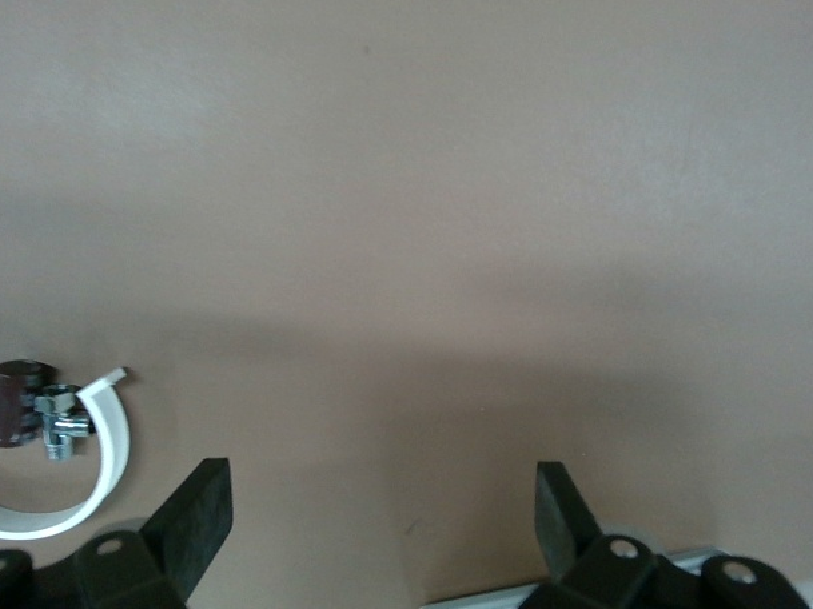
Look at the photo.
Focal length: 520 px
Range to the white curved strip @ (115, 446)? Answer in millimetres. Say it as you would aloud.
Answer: Three hundred ninety-eight millimetres.
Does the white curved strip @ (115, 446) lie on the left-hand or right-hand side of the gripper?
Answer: Left.
